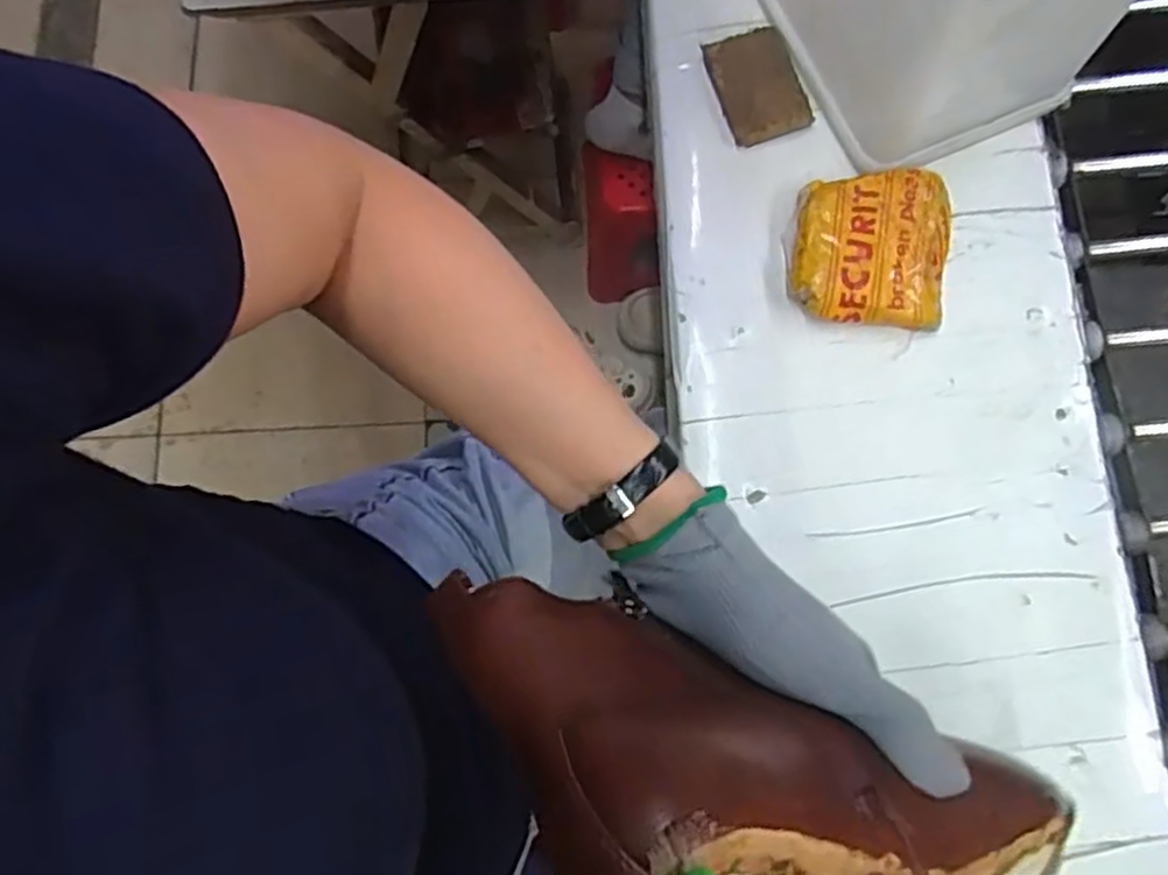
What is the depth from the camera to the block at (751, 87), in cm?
50.0
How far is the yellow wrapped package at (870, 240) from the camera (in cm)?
47.3
